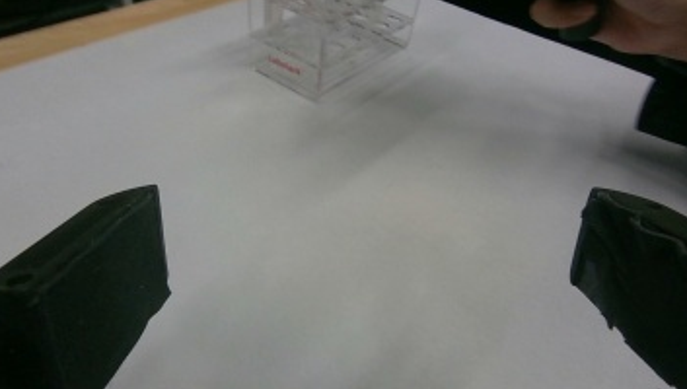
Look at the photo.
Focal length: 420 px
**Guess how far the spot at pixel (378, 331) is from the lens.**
about 218 millimetres

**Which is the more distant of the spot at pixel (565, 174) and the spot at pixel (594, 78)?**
the spot at pixel (594, 78)

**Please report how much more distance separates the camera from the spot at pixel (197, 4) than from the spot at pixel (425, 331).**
about 288 millimetres

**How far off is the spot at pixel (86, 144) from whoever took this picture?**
about 285 millimetres

